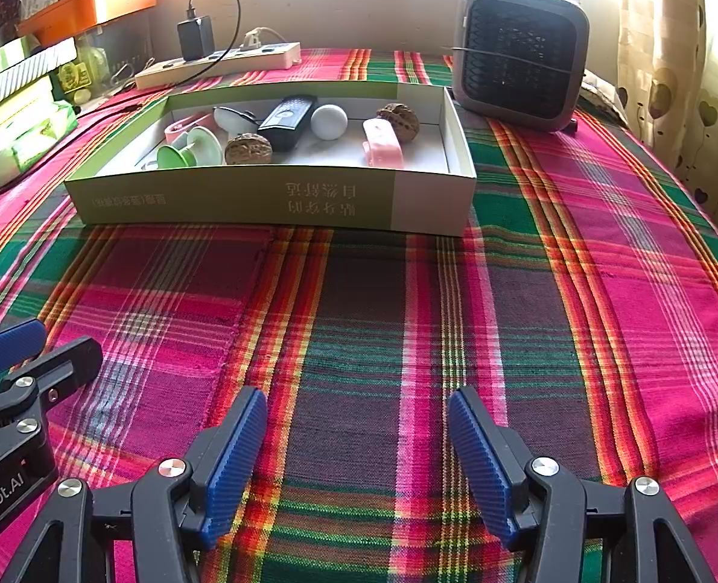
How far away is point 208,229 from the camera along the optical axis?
187 millimetres

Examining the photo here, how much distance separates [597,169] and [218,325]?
0.977ft

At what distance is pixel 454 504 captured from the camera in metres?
0.10

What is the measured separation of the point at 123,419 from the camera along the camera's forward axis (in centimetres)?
11.4

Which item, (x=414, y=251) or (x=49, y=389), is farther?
(x=414, y=251)

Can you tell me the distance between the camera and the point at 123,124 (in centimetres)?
32.4

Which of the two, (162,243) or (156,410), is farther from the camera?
(162,243)

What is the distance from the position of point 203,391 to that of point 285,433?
0.117ft

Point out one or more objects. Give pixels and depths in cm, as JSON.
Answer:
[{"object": "small grey fan heater", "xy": [520, 56], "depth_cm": 24.1}, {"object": "white ball", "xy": [329, 120], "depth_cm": 23.8}, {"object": "black remote", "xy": [288, 120], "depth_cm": 22.7}]

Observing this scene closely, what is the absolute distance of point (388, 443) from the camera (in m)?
0.11

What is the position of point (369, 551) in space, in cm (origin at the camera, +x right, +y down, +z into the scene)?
(0.3, 7.6, 8.9)

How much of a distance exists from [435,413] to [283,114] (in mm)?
215

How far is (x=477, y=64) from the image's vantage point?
0.863 ft

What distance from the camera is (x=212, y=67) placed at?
0.41 m

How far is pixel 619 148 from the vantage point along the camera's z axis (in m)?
0.29

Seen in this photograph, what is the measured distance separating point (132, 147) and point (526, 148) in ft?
1.01

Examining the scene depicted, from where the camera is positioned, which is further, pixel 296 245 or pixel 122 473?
pixel 296 245

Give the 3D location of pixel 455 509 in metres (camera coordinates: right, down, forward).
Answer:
(0.030, 0.067, 0.098)
